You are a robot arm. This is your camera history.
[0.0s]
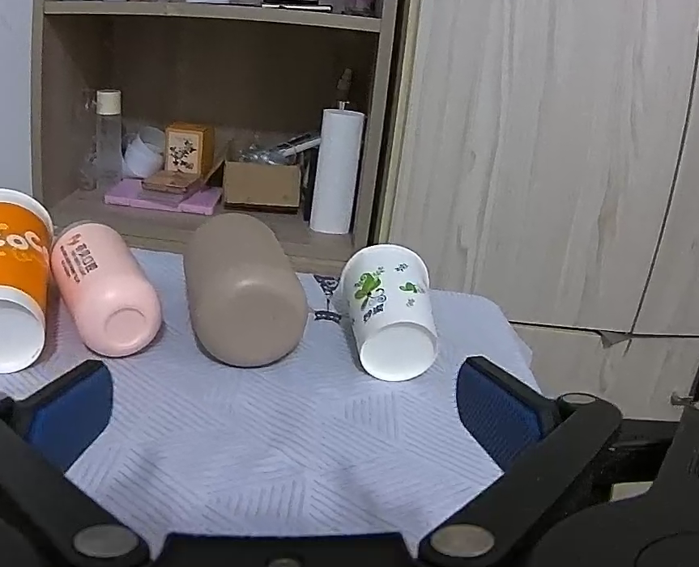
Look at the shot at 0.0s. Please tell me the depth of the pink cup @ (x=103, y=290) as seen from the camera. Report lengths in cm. 34.6 cm
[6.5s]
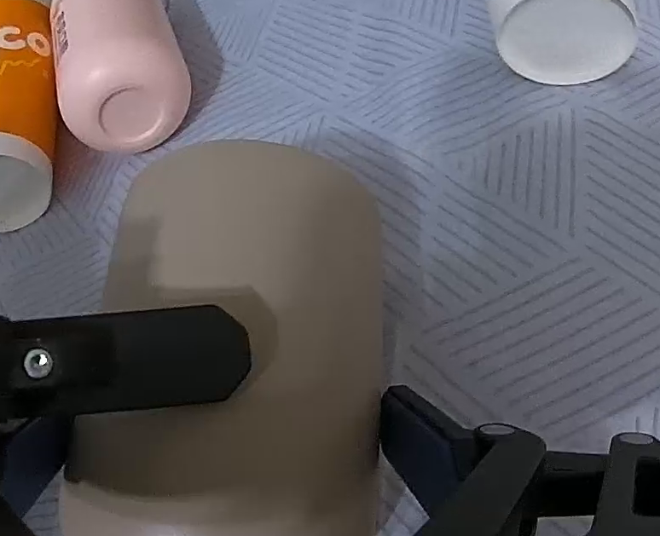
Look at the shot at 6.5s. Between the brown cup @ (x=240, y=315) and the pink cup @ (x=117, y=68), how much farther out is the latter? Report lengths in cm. 11.5 cm
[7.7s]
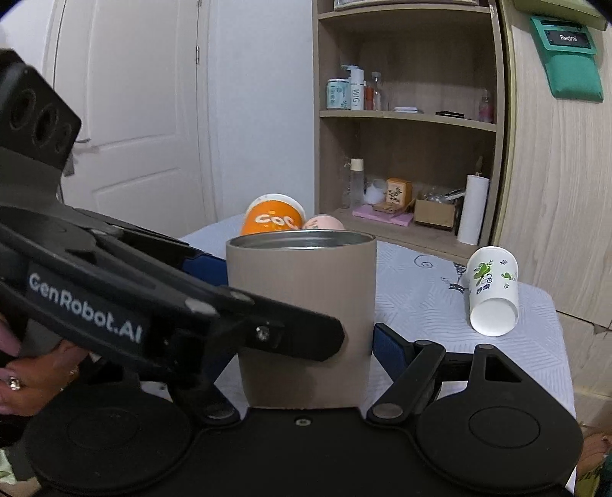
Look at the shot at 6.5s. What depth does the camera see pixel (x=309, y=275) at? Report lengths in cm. 12.6 cm
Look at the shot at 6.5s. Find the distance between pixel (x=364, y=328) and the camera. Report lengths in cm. 13.0 cm
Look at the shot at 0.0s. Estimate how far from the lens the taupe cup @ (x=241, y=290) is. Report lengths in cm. 35.9 cm
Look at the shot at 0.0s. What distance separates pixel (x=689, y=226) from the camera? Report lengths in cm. 72.8 cm
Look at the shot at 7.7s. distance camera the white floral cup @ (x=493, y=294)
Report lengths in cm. 21.9 cm
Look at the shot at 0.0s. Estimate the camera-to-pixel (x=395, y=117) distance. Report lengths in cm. 68.7 cm
